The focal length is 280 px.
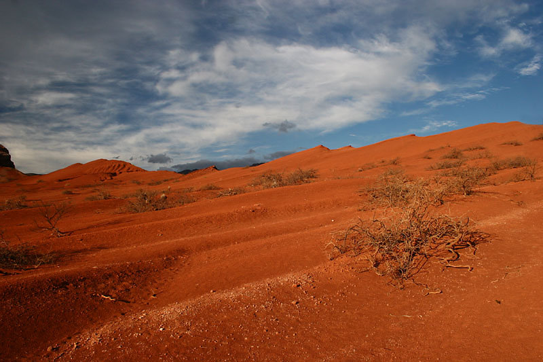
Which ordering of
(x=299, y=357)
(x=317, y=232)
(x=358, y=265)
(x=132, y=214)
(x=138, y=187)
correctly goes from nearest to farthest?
(x=299, y=357) < (x=358, y=265) < (x=317, y=232) < (x=132, y=214) < (x=138, y=187)

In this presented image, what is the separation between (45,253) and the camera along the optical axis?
7125 mm

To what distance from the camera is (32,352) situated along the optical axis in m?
3.23

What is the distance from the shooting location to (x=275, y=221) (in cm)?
1039

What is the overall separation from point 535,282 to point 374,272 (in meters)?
2.08

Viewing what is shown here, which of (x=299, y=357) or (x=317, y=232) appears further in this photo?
(x=317, y=232)

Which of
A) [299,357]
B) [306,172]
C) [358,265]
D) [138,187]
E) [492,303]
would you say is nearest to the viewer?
[299,357]

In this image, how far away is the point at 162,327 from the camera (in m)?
3.49

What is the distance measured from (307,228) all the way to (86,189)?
3096 centimetres

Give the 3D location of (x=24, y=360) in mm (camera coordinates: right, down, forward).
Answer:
(-2739, 1984, 3072)

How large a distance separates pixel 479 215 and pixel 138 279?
8.19m

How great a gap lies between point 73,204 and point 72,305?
16.1 meters

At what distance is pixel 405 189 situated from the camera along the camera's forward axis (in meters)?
8.65

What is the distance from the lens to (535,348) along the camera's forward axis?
8.45ft

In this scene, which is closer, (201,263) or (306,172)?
(201,263)

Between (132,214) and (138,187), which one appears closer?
(132,214)

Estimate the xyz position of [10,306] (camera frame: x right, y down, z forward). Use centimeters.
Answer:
(-372, 179, 396)

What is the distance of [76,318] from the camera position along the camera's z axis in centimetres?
405

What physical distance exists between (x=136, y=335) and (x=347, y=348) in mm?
2478

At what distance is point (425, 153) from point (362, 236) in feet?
84.9

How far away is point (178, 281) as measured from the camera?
545cm

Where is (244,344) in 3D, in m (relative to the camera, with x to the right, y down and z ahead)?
(-0.31, 1.84, 3.12)

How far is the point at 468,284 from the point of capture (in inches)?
161
